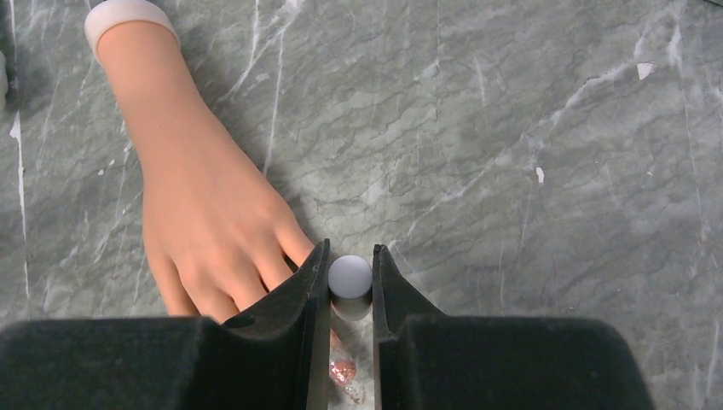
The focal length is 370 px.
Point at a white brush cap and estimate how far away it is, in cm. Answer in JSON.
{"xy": [350, 278], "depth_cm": 12.2}
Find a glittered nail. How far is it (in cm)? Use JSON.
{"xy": [343, 371], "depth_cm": 18.0}
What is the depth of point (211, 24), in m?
0.252
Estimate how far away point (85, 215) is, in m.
0.251
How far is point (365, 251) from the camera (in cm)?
20.5
